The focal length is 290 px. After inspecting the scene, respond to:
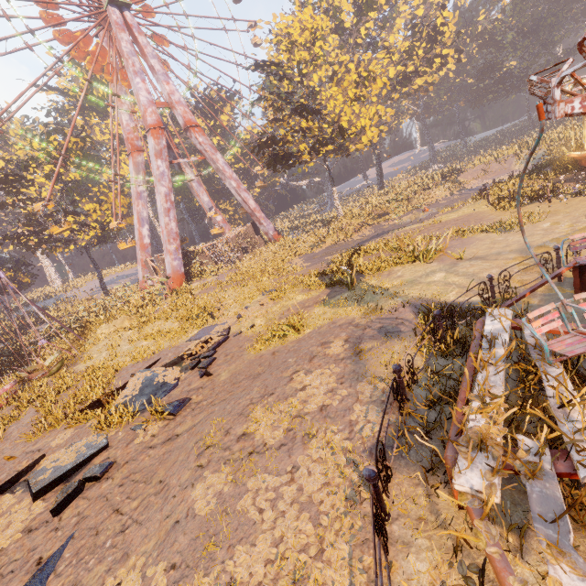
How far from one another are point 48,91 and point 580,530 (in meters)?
70.1

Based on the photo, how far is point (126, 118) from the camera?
31984mm

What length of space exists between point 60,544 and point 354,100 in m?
30.8

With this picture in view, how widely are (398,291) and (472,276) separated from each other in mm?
2287

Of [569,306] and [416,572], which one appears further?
[569,306]

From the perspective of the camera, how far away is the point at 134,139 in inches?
1281

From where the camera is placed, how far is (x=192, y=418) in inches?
291

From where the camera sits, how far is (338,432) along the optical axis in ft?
16.2

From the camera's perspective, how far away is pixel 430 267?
11203 millimetres

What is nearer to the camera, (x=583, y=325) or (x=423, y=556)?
(x=423, y=556)

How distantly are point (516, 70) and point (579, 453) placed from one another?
61600 millimetres

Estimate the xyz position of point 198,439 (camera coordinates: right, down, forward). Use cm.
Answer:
(-198, 306, 613)

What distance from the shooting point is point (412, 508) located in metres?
3.49

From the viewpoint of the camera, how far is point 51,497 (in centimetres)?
641

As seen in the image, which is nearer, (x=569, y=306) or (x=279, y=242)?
(x=569, y=306)

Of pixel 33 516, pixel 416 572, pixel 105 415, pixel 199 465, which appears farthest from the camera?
pixel 105 415

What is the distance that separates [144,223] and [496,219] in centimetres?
3332

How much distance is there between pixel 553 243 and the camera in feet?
32.0

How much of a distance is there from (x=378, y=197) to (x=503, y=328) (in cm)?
3893

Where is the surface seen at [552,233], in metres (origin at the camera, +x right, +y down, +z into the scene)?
(9.31, -2.15, 10.51)

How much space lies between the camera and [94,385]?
1159 cm

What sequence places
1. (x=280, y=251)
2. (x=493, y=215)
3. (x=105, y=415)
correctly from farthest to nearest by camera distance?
1. (x=280, y=251)
2. (x=493, y=215)
3. (x=105, y=415)

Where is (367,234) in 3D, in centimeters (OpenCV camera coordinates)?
(664, -517, 2608)
